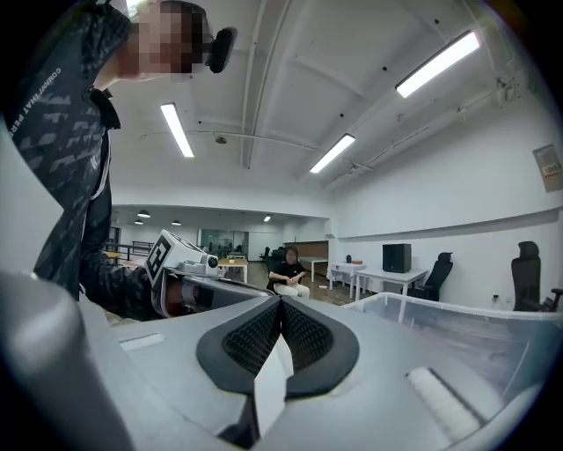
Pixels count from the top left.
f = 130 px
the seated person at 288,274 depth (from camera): 1.981 metres
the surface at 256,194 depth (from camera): 3.433 metres
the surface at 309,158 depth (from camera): 3.068 metres
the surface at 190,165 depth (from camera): 2.934 metres
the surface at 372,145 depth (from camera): 2.199 metres
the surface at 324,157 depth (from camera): 2.158 metres
